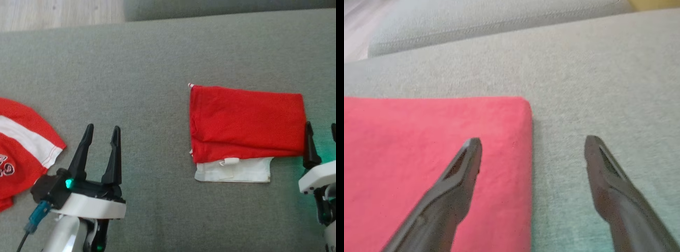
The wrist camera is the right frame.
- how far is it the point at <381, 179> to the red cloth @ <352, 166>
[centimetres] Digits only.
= 2.1
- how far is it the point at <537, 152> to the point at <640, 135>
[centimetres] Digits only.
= 6.7
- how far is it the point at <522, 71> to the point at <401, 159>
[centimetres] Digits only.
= 13.4
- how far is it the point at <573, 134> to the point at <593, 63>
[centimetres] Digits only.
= 9.6
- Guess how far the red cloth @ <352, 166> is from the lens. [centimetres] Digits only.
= 14.6
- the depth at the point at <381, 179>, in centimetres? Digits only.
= 14.0
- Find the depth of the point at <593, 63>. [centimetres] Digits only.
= 23.1
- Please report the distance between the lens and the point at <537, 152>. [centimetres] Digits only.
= 16.2
